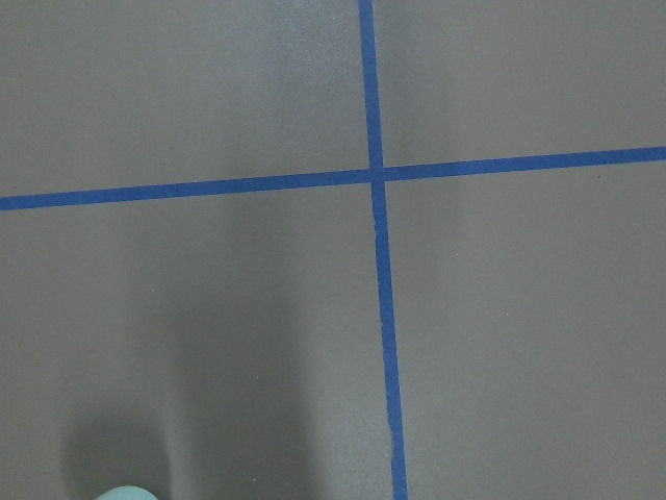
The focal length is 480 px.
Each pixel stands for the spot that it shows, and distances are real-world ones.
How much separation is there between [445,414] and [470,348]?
51 mm

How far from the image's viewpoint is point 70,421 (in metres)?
0.352

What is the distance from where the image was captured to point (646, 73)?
1.156 feet

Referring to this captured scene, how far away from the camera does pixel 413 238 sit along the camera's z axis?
0.352 meters

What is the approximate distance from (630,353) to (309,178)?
10.44 inches

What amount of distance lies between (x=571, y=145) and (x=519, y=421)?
0.205m

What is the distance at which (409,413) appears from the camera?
0.348m

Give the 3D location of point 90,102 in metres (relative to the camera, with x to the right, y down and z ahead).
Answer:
(-0.182, -0.109, 0.359)

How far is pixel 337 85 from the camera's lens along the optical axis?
356mm

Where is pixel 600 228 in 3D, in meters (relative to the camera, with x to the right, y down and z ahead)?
(0.195, -0.014, 0.350)

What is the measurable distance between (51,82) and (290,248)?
220 mm

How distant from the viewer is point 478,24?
0.355m

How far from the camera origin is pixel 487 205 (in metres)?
0.352

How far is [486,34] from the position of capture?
13.98 inches

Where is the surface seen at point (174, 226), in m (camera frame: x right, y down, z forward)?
(-0.118, -0.016, 0.355)

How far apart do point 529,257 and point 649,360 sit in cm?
11.4

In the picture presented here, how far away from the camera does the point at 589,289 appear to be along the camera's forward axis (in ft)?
1.144

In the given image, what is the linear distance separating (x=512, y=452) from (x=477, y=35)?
0.306 m
